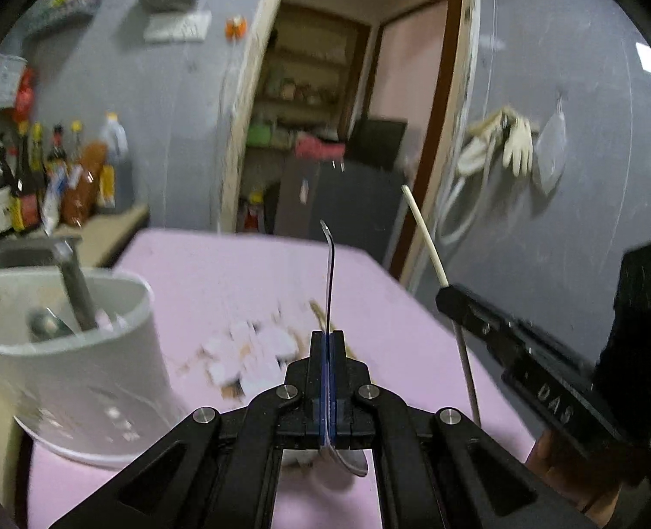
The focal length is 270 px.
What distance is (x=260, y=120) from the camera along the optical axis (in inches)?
66.31

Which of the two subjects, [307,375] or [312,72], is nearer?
[307,375]

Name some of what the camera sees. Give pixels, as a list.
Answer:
- spoon (330,274)

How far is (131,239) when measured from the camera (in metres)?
0.475

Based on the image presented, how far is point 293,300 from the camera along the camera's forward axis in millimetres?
352

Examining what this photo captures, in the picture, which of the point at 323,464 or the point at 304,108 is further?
the point at 304,108

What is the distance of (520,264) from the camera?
686mm

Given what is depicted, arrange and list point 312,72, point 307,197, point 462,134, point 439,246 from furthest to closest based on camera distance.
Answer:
point 312,72
point 307,197
point 439,246
point 462,134

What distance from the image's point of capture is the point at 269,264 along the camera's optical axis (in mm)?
425

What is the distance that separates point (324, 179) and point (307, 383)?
110.3cm

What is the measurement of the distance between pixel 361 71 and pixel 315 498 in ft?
7.352

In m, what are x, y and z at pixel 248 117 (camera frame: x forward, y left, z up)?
(0.620, 0.209, 0.402)

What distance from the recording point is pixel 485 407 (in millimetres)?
227

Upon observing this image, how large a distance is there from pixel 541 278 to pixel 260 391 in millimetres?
828

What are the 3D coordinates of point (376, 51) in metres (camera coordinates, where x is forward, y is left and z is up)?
(1.481, -0.384, 1.600)

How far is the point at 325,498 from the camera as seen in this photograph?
131 millimetres

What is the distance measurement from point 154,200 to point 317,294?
0.545 meters

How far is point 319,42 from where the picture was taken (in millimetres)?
1523
